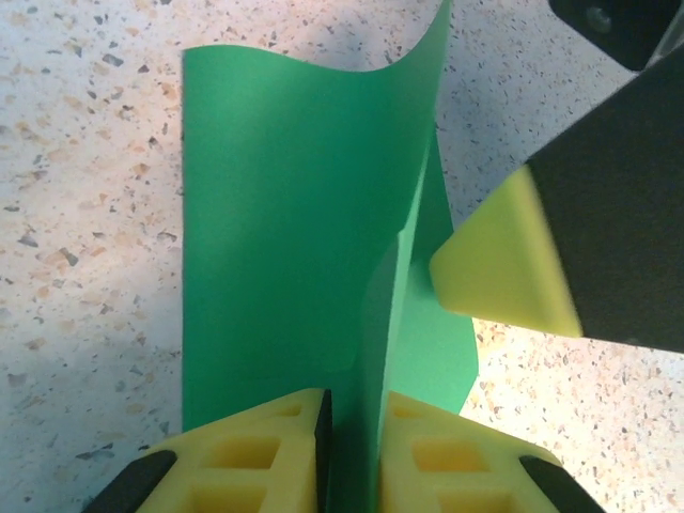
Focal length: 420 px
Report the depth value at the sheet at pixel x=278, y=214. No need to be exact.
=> 12 cm.
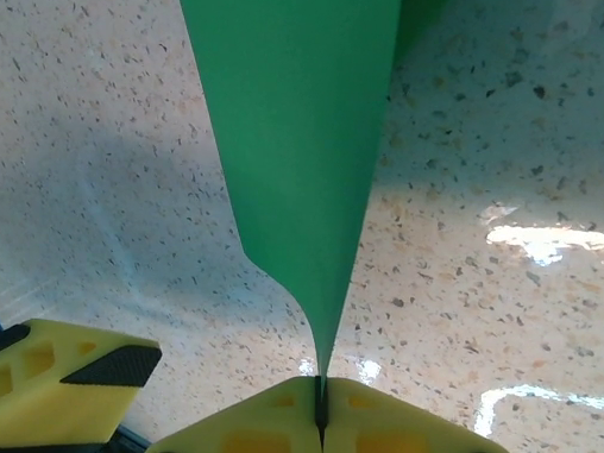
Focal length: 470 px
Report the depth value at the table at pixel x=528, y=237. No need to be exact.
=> 10 cm.
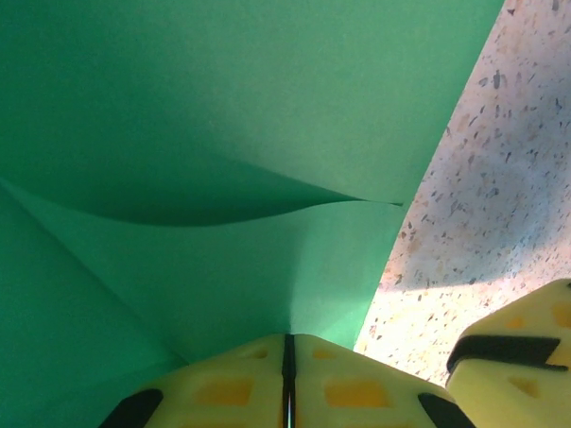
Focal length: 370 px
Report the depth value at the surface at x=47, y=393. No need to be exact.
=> 6 cm.
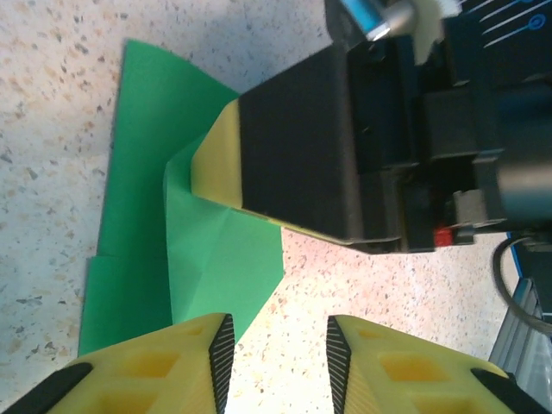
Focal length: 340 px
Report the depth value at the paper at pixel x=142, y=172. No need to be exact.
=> 14 cm.
